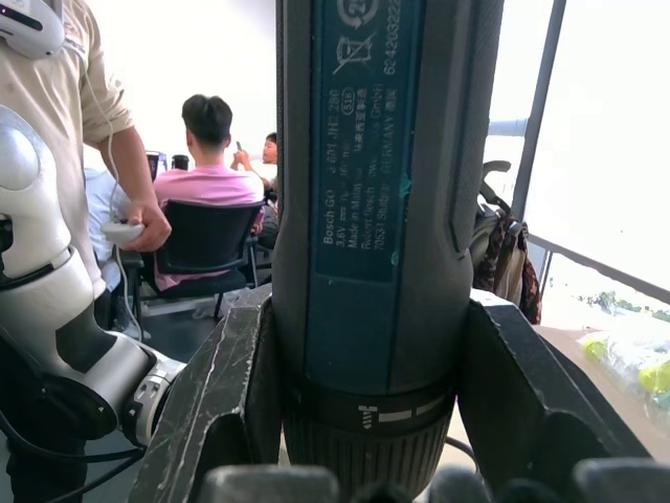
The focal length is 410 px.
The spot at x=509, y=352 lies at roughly 2.6 inches from the camera.
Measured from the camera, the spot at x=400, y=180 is 2.4 inches away.
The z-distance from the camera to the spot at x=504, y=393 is 2.6 inches.
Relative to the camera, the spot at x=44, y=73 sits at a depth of 26.9 inches.
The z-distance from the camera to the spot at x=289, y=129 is 2.5 inches.
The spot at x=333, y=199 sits 2.5 inches from the camera.
